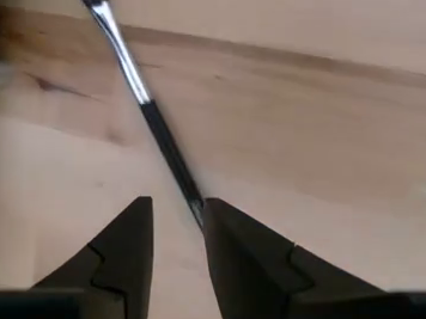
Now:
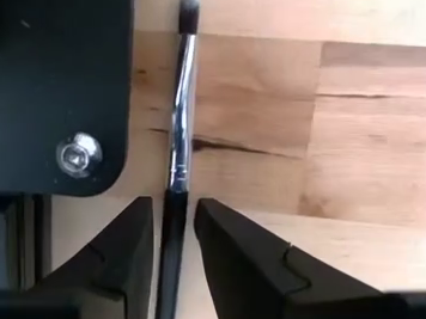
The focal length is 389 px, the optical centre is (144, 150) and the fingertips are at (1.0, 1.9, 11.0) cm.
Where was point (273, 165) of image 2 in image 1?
[92, 106]
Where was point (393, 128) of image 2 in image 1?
[164, 88]
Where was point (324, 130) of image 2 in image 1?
[123, 86]
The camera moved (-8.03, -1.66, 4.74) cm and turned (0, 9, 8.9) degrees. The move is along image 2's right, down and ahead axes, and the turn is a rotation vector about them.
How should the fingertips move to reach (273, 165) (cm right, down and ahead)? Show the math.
In image 1: (92, 106)
Lens distortion: small
Corrected for the turn = (92, 106) rotated by (0, -9, -8.9) degrees = (22, 118)
Shift in x = 22 - 273 = -251 px
Pixels from centre = 22 - 144 = -122 px
Depth = (focal length * move right - pixels from centre * move ahead) / shift = (389 * (-8.03) - (-122) * 4.74) / (-251) = (-3123.67 - (-578.28)) / (-251) = -2545.39 / (-251) = 10.1 cm
Right of the camera = (x - centre x) * depth / focal length = (273 - 144) * 10.1 / 389 = 3.3 cm
Down from the camera = (y - centre y) * depth / focal length = (165 - 150) * 10.1 / 389 = 0.4 cm
Offset = (right, down, depth) - fingertips = (3.3, 0.4, 10.1) - (1.0, 1.9, 11.0) = (2.3, -1.5, -0.9) cm
Between the fingers? maybe
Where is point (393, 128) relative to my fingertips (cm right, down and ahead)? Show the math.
In image 1: (164, 88)
Lens distortion: small
Corrected for the turn = (164, 88) rotated by (0, -9, -8.9) degrees = (93, 90)
Shift in x = 93 - 393 = -300 px
Pixels from centre = 93 - 144 = -51 px
Depth = (focal length * move right - pixels from centre * move ahead) / shift = (389 * (-8.03) - (-51) * 4.74) / (-300) = (-3123.67 - (-241.74)) / (-300) = -2881.93 / (-300) = 9.6 cm
Right of the camera = (x - centre x) * depth / focal length = (393 - 144) * 9.6 / 389 = 6.1 cm
Down from the camera = (y - centre y) * depth / focal length = (128 - 150) * 9.6 / 389 = -0.5 cm
Offset = (right, down, depth) - fingertips = (6.1, -0.5, 9.6) - (1.0, 1.9, 11.0) = (5.1, -2.4, -1.4) cm
Between the fingers? no
